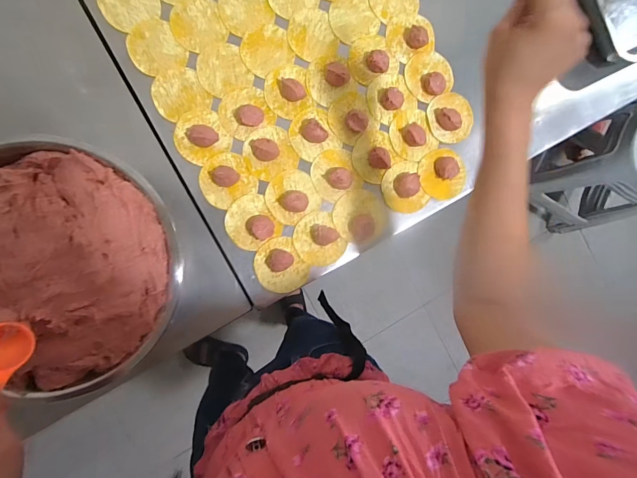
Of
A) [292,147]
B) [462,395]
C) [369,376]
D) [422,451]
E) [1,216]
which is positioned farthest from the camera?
[292,147]

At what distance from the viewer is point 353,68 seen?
1.858ft

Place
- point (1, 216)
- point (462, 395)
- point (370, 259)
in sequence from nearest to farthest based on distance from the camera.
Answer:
point (462, 395) < point (1, 216) < point (370, 259)

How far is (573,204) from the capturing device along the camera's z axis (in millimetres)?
1485

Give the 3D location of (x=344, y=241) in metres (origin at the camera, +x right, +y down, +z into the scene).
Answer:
(0.041, 0.004, 0.561)

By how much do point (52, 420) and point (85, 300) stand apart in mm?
236

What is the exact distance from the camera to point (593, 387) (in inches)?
9.32

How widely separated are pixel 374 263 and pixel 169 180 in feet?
3.286

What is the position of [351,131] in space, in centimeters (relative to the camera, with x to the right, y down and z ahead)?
(5.3, -17.1, 55.9)

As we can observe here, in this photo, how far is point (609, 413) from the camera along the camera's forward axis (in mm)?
217

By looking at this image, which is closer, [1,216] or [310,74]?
[1,216]

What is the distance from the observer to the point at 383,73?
568 millimetres

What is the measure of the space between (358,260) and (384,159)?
0.886 metres

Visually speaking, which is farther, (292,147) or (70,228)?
(292,147)

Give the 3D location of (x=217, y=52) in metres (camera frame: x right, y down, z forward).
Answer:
(-0.151, -0.279, 0.529)

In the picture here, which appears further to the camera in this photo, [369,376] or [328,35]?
[328,35]

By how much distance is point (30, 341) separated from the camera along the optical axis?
0.333m

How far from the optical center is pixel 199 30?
524mm

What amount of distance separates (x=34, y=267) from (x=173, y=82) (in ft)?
1.042

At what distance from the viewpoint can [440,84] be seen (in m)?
0.574

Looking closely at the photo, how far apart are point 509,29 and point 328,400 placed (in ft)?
1.142

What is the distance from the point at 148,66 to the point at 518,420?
59.4 centimetres

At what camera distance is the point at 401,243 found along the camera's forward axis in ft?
4.534
